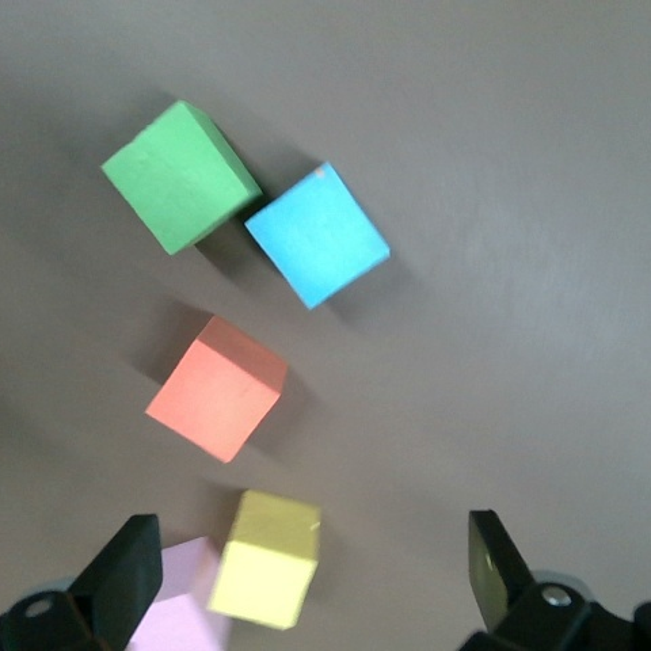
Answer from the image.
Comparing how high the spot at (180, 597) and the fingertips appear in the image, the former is lower.
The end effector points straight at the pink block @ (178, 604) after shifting 11 cm left and 15 cm down.
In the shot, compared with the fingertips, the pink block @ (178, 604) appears lower.
